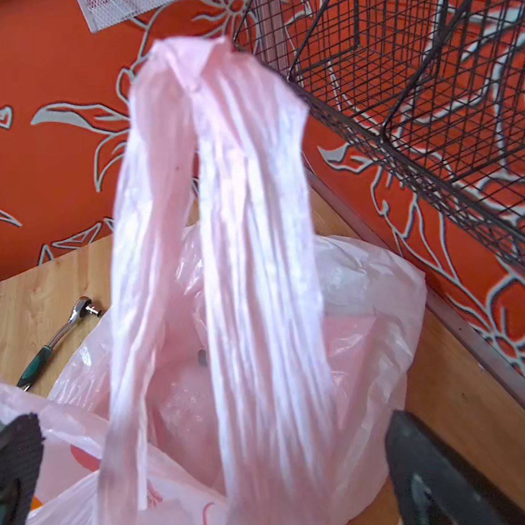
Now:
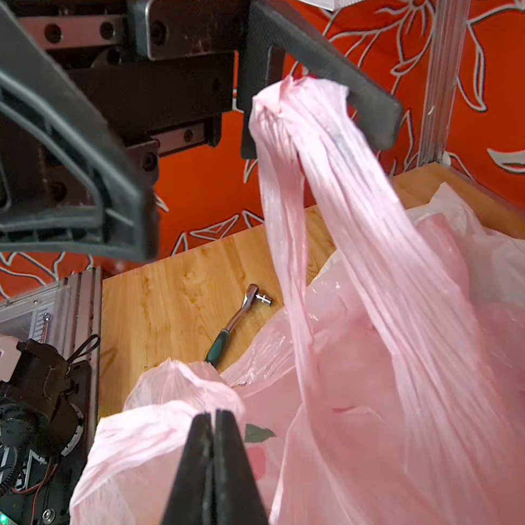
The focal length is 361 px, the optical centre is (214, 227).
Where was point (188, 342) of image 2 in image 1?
[16, 360]
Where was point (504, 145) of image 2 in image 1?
[325, 143]
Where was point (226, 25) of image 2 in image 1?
moved
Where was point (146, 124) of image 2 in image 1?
moved
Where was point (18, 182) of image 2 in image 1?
moved
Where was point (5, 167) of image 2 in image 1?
moved
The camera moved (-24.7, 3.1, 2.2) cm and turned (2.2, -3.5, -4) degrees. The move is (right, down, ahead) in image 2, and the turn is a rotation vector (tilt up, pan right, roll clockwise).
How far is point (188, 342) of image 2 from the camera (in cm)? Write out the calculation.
Same point in image 1: (16, 360)
Lens distortion: small, but non-square pixels can throw off triangulation
Depth ≈ 55.7 cm
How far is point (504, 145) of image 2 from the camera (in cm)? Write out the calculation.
Same point in image 1: (325, 143)
Lens distortion: small, but non-square pixels can throw off triangulation
Depth ≈ 61.3 cm
